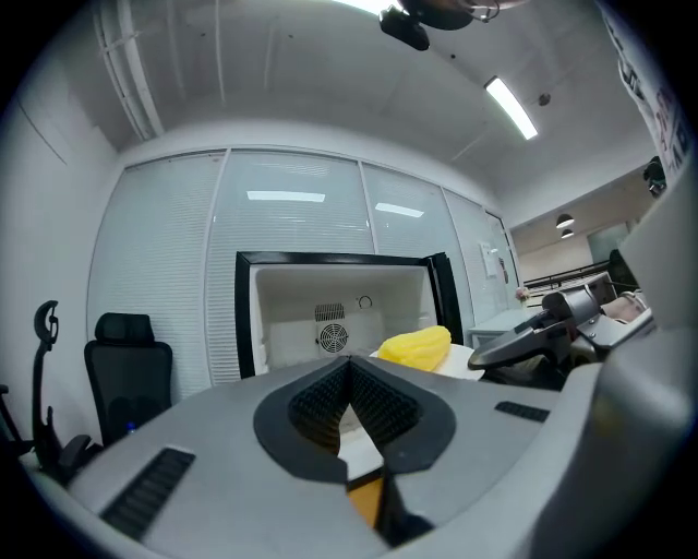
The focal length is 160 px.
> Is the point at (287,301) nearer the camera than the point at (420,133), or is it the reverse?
the point at (287,301)
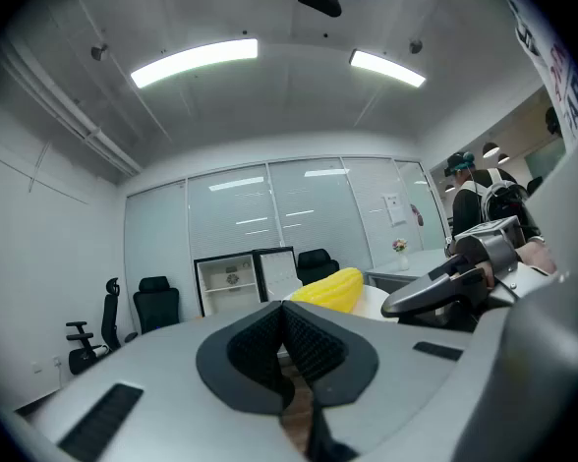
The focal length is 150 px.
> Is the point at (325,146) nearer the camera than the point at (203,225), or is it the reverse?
the point at (203,225)
